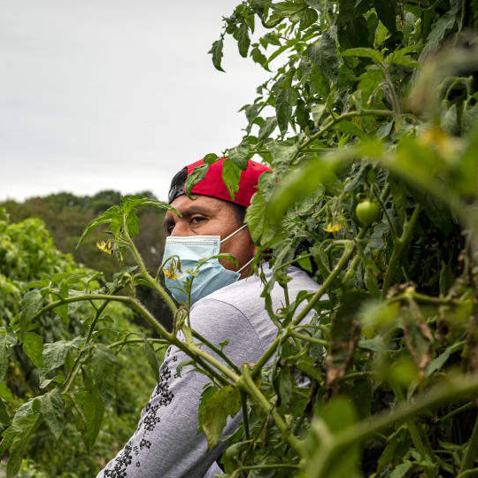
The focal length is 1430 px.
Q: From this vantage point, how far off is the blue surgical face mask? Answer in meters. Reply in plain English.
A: Seen from the camera, the blue surgical face mask lies at a depth of 2.48 m.
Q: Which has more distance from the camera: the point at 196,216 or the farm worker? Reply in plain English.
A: Depth comparison of the farm worker and the point at 196,216: the farther is the point at 196,216.
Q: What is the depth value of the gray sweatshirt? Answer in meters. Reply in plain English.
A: The z-distance from the camera to the gray sweatshirt is 2.27 m.
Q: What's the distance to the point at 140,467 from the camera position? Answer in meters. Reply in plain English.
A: The depth of the point at 140,467 is 2.29 m.
